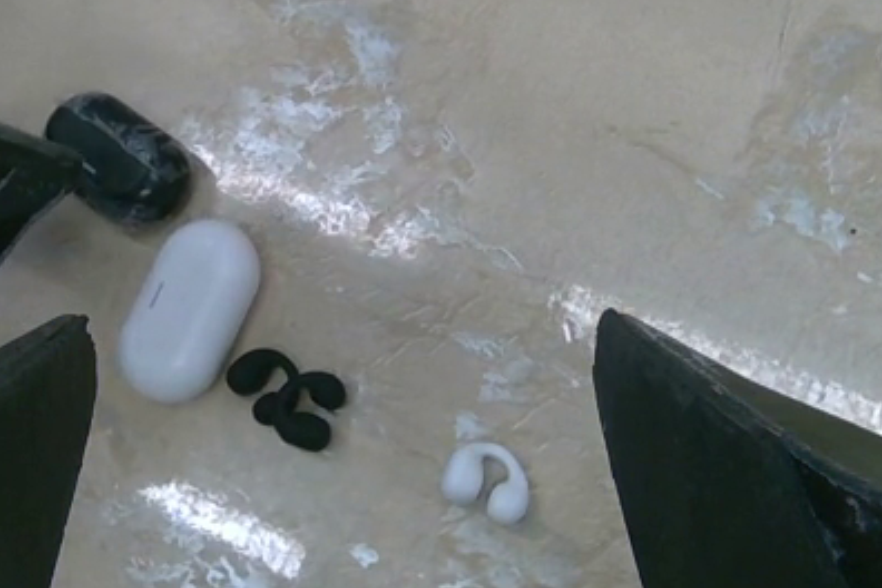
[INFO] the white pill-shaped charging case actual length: 66 millimetres
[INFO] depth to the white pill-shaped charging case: 302 millimetres
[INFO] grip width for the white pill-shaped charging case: 39 millimetres
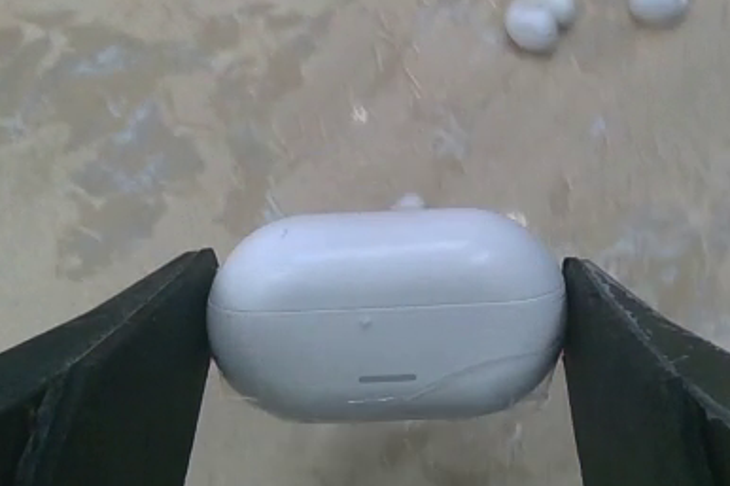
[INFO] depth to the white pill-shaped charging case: 127 millimetres
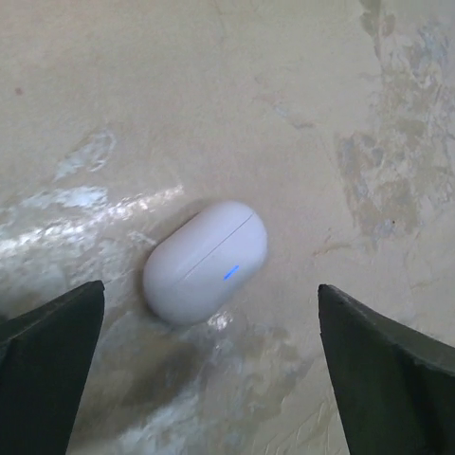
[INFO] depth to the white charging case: 157 millimetres
